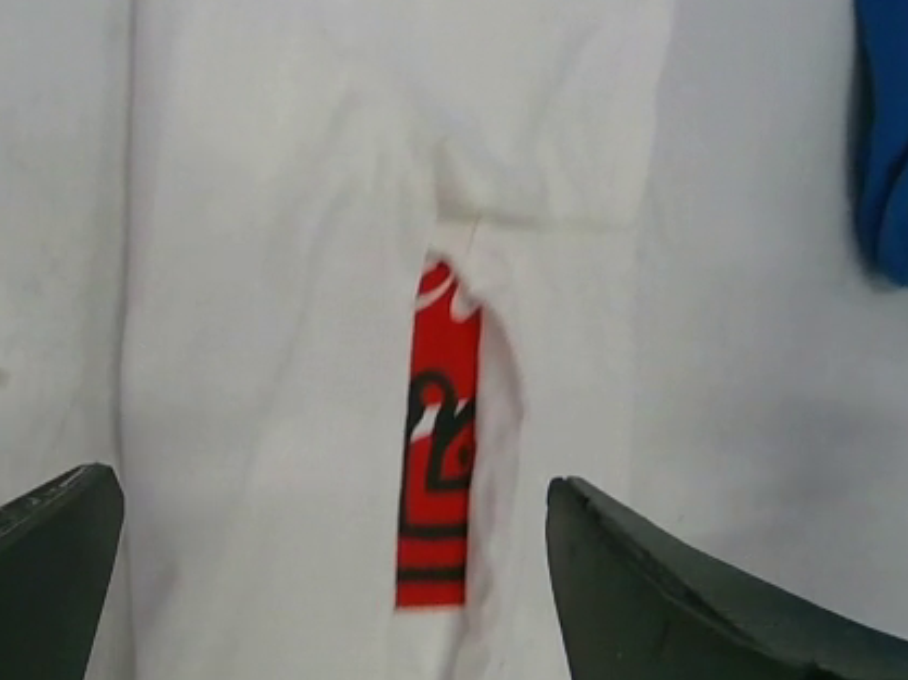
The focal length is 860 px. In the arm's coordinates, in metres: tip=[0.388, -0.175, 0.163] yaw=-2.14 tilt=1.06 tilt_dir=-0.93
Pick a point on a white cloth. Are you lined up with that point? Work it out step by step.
White cloth: at (359, 70)
Going straight down, the gripper lands at: (101, 470)
Gap right in the image ≈ 0.094 m
Gap up in the image ≈ 0.155 m
Image right, in the arm's axes = (cos(yaw), sin(yaw)) = (cos(-2.14), sin(-2.14)) = (-0.539, -0.842)
Image up, in the arm's axes = (-sin(yaw), cos(yaw)) = (0.842, -0.539)
Move = gap right · image right + gap up · image up = 0.094 · (-0.539, -0.842) + 0.155 · (0.842, -0.539) = (0.080, -0.163) m
Goal = tip + move = (0.388, -0.175) + (0.080, -0.163) = (0.468, -0.338) m
Distance to move = √(0.080² + (-0.163)²) = 0.182 m
Lined up (within 0.02 m)? 0.182 ≥ 0.02, so no
